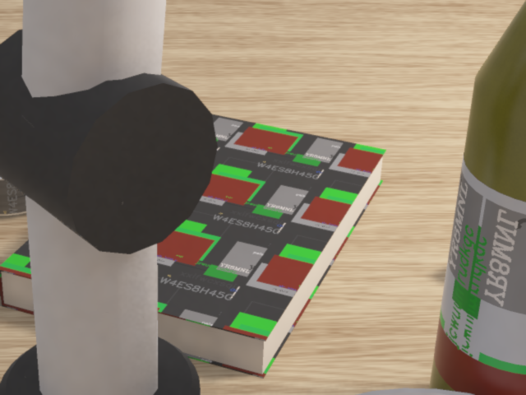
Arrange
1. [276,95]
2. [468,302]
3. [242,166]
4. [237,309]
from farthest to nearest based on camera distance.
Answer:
[276,95], [242,166], [237,309], [468,302]

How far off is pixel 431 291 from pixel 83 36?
323 millimetres

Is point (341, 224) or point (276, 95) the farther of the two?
point (276, 95)

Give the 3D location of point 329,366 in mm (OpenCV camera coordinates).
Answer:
(36, 91, 595)

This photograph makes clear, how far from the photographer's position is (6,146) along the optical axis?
1.441ft

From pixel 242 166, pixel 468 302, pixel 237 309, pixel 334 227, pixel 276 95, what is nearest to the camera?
pixel 468 302

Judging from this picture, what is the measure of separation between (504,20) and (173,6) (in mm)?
322

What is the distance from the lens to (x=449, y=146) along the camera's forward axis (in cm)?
83.0

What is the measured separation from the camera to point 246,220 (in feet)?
2.216

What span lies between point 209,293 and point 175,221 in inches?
6.13

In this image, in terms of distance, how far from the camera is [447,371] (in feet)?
1.710

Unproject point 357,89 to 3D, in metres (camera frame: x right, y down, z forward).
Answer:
(0.078, -0.090, 0.915)

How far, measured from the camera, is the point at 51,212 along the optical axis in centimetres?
43.3

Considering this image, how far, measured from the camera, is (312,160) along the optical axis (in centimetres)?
74.8

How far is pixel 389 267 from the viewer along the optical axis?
2.241 feet

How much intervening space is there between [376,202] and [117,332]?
12.30 inches

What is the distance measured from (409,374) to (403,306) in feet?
0.208

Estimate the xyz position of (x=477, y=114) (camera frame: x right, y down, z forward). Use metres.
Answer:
(0.090, -0.035, 0.463)

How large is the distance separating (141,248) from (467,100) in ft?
1.686

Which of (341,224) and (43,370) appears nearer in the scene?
(43,370)

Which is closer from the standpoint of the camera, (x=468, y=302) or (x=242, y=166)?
(x=468, y=302)

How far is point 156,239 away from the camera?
45.3 cm

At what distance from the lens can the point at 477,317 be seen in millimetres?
492
